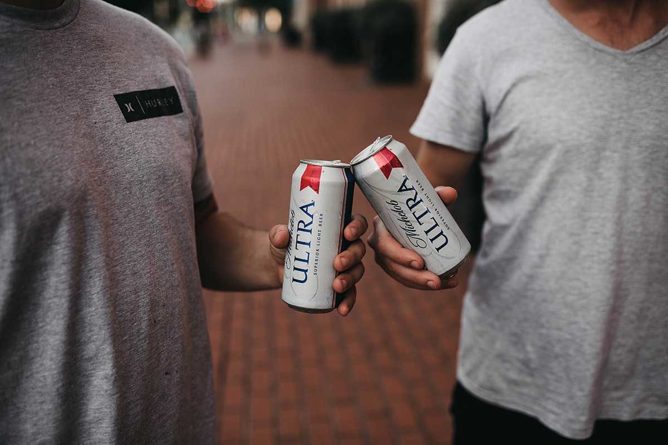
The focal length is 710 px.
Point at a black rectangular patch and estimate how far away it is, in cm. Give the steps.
Position in the image: (149, 103)
Edges: (119, 106), (180, 100)
Apparent size = sqrt((180 - 119)^2 + (106 - 100)^2) = 61 px
Physical size ≈ 6.5 cm
Depth = focal length * physical size / apparent size = 710 * 6.5 / 61 = 75.7 cm
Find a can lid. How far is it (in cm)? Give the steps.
Position in the image: (326, 163)
Edges: (299, 161), (349, 166)
Apparent size = sqrt((349 - 299)^2 + (166 - 161)^2) = 50 px
Physical size ≈ 5.4 cm
Depth = focal length * physical size / apparent size = 710 * 5.4 / 50 = 76.7 cm
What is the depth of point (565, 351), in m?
0.93
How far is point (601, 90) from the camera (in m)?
0.89
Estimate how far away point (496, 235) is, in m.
0.99
